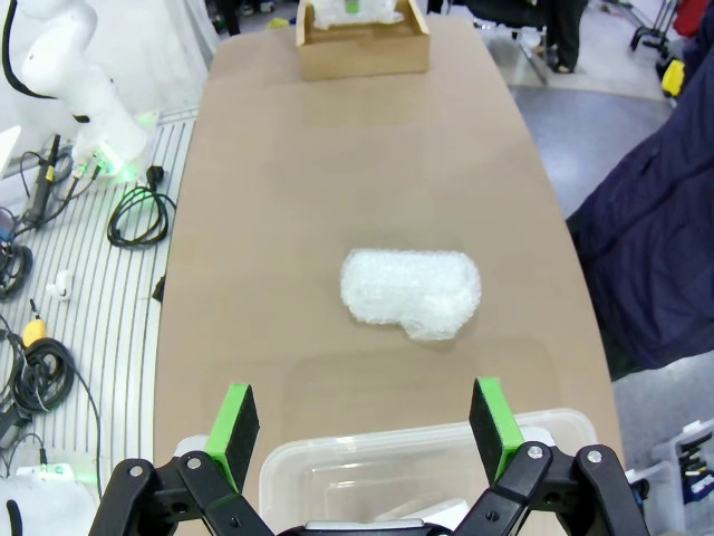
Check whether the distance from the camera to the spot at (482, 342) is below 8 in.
No.
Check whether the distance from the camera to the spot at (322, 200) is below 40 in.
Yes.
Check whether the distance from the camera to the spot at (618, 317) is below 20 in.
No.
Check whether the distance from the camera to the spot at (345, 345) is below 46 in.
Yes.
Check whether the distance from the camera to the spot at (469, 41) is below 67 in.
Yes.
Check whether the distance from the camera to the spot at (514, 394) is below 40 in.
Yes.
